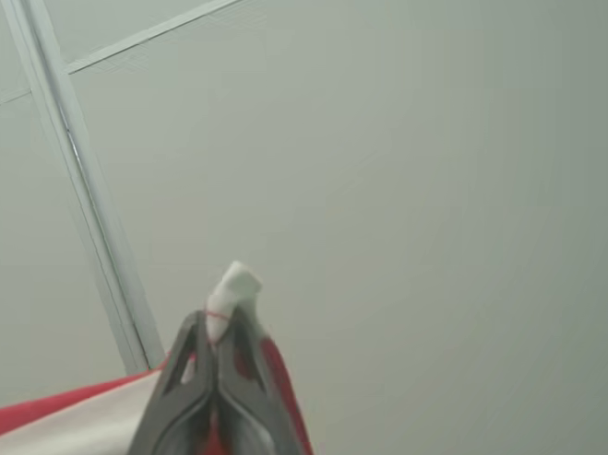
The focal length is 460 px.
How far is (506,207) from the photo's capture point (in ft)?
2.463

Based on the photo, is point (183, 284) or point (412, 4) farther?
point (412, 4)

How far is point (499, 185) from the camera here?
75.6 cm

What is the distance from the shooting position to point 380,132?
75.5 centimetres

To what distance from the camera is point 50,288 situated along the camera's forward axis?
664 millimetres

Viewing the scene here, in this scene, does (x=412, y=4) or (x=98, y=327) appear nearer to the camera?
(x=98, y=327)

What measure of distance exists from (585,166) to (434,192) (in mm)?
222

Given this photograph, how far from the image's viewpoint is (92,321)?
0.662m

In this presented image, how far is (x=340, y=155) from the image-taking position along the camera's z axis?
0.743 meters

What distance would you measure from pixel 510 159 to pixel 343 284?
0.310 m

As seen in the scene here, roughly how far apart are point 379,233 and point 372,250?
0.095 feet

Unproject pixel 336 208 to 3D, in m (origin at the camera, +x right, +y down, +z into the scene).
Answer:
(0.047, -0.027, 0.729)

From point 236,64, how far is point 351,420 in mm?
582

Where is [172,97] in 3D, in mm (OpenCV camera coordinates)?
(-212, -211, 735)

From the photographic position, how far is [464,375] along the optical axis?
0.697 metres

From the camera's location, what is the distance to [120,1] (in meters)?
0.753

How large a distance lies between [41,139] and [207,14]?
0.342m

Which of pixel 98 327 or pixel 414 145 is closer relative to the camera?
pixel 98 327

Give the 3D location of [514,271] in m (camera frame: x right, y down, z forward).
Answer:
(0.302, 0.068, 0.733)

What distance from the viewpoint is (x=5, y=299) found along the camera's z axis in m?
0.651

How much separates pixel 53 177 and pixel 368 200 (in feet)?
1.662
